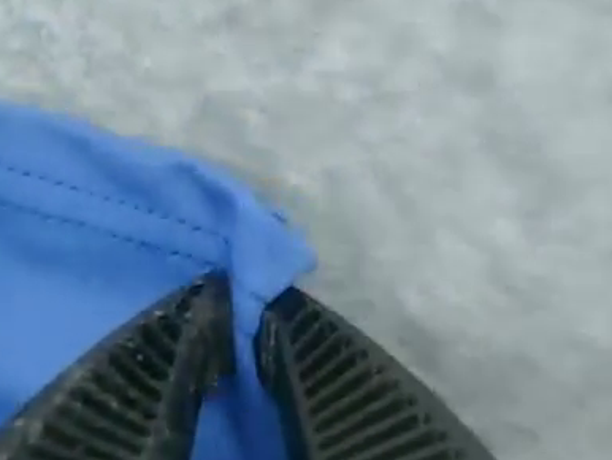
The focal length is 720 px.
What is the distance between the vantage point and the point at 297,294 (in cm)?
12.4

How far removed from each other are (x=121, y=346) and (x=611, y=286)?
9.6 cm

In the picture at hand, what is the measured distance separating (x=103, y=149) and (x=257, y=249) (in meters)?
0.032

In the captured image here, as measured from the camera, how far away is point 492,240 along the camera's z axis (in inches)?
5.59

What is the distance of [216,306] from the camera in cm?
12.3

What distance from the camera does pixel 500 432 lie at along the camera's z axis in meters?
0.148

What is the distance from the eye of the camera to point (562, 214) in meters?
0.142

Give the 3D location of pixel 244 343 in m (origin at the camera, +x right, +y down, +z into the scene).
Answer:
(-0.011, 0.020, 0.127)

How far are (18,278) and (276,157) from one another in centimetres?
5.2

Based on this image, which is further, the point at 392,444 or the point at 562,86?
the point at 562,86

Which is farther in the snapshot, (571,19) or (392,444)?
(571,19)

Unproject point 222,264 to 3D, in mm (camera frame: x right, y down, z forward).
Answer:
(-15, 6, 131)

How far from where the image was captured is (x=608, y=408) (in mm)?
149

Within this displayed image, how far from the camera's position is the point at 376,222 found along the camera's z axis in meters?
0.139

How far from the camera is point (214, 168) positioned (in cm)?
13.5

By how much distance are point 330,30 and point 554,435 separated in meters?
0.092

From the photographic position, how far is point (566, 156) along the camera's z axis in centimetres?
14.1

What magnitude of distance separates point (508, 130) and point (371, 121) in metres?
0.026

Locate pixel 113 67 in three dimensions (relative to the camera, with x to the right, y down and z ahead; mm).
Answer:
(-35, -30, 130)

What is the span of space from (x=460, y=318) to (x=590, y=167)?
39 mm

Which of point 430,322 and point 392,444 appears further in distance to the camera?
point 430,322
